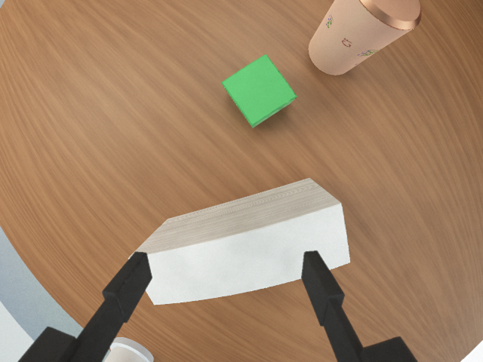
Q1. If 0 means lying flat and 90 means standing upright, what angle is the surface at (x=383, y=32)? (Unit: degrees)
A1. 90°.

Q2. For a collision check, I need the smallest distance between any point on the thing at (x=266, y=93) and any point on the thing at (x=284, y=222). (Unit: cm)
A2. 6.8 cm.

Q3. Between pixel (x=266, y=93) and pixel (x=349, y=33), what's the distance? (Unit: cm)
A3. 8.5 cm.

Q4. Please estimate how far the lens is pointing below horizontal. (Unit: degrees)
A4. 78°.

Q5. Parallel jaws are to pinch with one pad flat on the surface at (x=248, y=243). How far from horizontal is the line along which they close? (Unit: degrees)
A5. 90°.

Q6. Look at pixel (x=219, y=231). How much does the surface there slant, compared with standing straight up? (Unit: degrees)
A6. 0°.

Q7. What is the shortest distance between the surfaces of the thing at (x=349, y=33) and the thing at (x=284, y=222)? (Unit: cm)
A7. 11.6 cm.

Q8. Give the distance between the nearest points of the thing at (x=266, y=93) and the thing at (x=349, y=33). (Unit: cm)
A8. 4.8 cm.

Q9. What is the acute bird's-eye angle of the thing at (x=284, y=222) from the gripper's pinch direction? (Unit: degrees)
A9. 16°.

